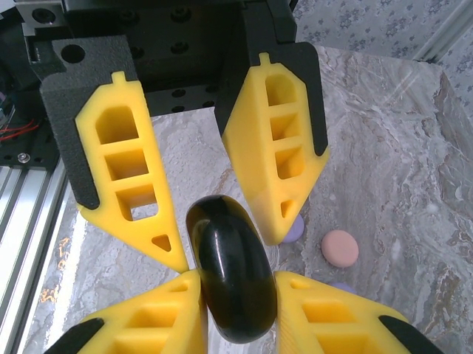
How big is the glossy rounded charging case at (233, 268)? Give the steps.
Physical size ≈ 4.5 cm
Endpoints: (216, 195), (251, 340)
Apparent size = √((251 - 216)² + (340 - 195)²) = 149 px
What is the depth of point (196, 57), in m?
0.114
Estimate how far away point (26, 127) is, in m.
0.374
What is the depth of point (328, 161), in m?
0.465
